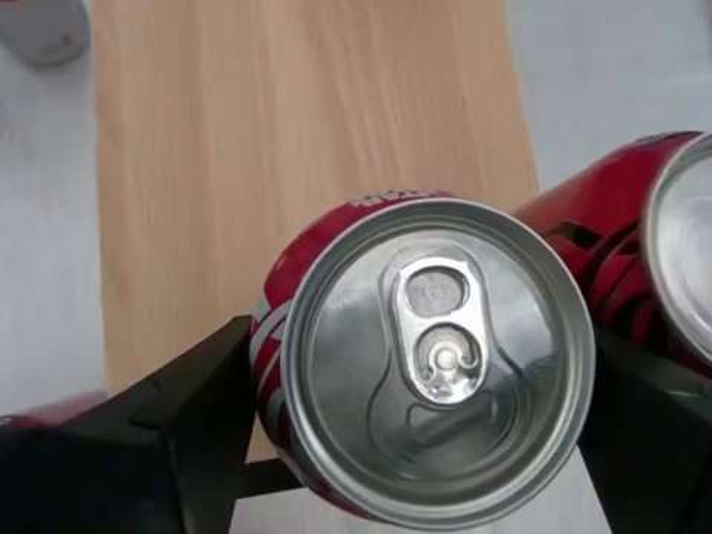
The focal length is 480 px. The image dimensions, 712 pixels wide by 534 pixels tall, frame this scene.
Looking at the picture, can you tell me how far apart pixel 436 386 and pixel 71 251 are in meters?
0.339

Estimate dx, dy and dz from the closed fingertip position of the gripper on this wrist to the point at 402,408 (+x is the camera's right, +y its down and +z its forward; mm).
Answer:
(-6, 4, -29)

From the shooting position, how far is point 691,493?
2.56 inches

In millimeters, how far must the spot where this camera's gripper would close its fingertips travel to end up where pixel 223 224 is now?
126

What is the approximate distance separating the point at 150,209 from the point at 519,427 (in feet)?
0.568

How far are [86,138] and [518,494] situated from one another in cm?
38.1

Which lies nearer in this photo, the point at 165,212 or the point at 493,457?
the point at 493,457

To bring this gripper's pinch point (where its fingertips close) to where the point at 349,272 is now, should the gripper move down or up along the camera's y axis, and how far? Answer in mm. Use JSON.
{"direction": "up", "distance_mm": 18}

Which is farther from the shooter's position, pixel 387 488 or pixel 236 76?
pixel 236 76

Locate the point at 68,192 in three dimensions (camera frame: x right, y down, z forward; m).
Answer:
(-0.204, -0.053, 0.351)

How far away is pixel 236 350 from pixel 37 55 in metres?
0.362

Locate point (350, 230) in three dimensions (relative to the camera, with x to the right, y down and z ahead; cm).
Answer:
(-0.1, -0.6, 8.1)

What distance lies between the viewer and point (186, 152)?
21.2 cm

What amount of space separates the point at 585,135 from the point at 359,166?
0.274 meters

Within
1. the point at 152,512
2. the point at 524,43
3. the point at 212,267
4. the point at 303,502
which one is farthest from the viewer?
the point at 524,43

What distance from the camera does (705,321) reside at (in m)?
0.082

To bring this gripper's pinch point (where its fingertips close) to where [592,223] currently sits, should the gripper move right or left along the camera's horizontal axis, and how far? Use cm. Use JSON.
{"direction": "right", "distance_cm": 3.3}

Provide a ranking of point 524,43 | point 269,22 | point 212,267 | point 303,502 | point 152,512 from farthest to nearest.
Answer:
point 524,43 → point 303,502 → point 269,22 → point 212,267 → point 152,512

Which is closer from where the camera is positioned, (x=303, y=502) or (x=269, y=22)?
(x=269, y=22)

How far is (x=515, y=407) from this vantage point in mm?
82

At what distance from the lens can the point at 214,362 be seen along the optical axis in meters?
0.083

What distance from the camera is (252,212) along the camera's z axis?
21.0 centimetres

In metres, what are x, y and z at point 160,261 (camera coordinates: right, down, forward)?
(-0.079, -0.002, 0.200)

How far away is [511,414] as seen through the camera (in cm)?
8.2

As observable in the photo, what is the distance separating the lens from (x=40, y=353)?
0.330 m

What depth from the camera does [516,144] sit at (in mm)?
221

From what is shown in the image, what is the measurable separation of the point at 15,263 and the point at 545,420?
37.0 cm
